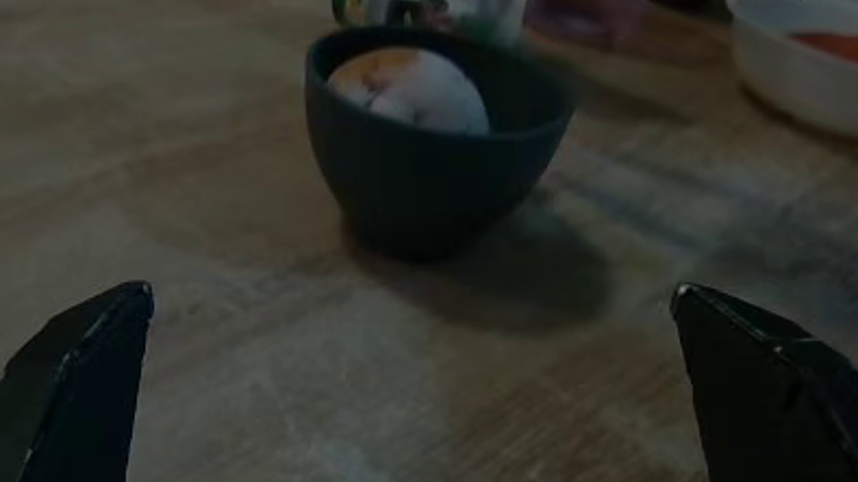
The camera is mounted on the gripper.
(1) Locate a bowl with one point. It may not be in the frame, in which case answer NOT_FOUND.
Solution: x=433, y=133
